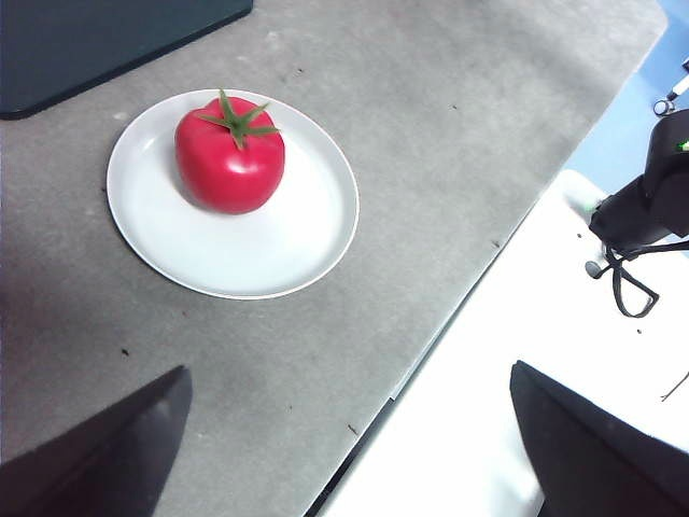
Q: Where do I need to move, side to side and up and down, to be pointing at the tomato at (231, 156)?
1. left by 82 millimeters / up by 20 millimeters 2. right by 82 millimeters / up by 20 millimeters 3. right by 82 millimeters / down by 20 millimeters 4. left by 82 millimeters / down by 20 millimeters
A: 1
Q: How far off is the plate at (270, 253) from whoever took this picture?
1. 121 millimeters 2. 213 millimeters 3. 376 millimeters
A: 3
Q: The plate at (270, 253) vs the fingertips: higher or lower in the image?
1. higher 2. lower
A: 1
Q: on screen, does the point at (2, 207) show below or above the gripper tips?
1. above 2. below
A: 1
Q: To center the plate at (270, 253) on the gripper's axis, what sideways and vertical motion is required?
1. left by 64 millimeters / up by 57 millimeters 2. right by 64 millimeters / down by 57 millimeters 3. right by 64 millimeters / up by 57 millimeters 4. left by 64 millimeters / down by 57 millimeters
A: 4
